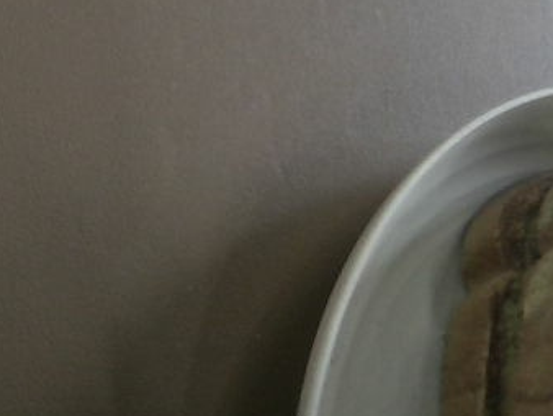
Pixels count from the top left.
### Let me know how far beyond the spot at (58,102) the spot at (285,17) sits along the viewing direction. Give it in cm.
approx. 2.8 centimetres

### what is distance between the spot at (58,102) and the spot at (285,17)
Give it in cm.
approx. 6.3 centimetres

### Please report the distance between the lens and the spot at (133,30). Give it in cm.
approx. 17.4 centimetres

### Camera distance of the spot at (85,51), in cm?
approx. 16.8 centimetres

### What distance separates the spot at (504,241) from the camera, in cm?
approx. 18.5 centimetres

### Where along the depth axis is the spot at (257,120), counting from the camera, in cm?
approx. 18.4 centimetres

